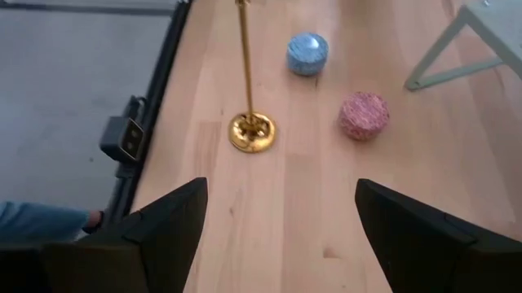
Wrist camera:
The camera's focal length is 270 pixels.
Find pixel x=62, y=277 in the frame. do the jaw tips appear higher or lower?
higher
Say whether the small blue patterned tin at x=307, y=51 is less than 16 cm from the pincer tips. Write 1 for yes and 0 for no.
0
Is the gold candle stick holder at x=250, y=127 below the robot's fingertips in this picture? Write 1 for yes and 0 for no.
0
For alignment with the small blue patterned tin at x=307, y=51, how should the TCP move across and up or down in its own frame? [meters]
right 0.058 m / up 0.050 m
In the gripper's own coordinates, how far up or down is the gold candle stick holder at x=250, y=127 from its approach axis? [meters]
down 0.049 m
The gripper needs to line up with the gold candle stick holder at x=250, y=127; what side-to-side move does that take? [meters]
left 0.024 m
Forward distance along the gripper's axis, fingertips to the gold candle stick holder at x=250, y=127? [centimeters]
25.9 cm
